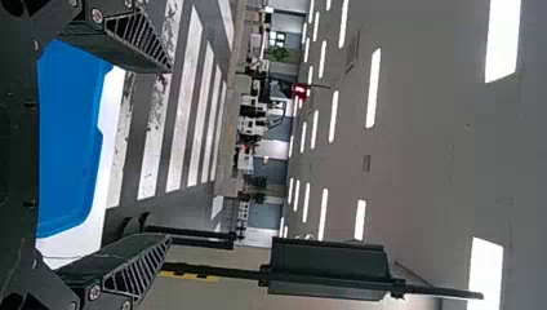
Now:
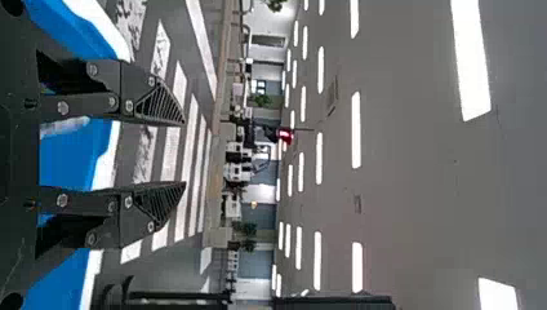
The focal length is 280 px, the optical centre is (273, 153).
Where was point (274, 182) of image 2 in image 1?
[287, 139]
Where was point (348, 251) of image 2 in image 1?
[353, 208]
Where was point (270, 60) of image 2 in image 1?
[291, 9]
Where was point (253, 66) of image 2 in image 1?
[273, 16]
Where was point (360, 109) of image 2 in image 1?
[380, 67]
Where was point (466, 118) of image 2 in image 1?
[488, 80]
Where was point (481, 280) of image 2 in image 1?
[475, 239]
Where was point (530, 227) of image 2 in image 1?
[531, 193]
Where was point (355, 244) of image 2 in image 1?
[360, 202]
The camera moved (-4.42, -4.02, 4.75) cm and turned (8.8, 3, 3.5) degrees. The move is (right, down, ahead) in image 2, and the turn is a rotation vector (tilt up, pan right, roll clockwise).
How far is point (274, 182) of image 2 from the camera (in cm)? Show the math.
Same point in image 1: (287, 139)
Lens distortion: small
Corrected for the turn = (287, 139) rotated by (-8.8, -3, -3.5) degrees = (273, 182)
Disparity in x = 273 - 274 = -1 px, too small to triangulate
Depth ~ 1254.5 cm
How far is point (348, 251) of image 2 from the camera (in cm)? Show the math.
Same point in image 1: (353, 208)
Lens distortion: small
Corrected for the turn = (353, 208) rotated by (-8.8, -3, -3.5) degrees = (345, 248)
Disparity in x = 345 - 348 = -3 px, too small to triangulate
Depth ~ 449.9 cm
